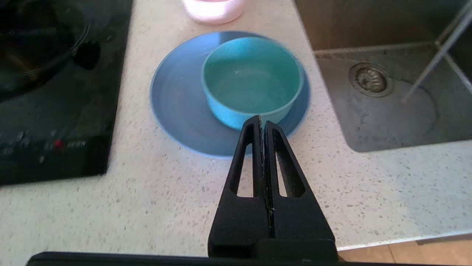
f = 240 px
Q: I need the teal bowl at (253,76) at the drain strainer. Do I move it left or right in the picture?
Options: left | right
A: right
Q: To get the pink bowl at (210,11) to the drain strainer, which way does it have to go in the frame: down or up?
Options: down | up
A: down
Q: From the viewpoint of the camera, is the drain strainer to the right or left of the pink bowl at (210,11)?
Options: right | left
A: right
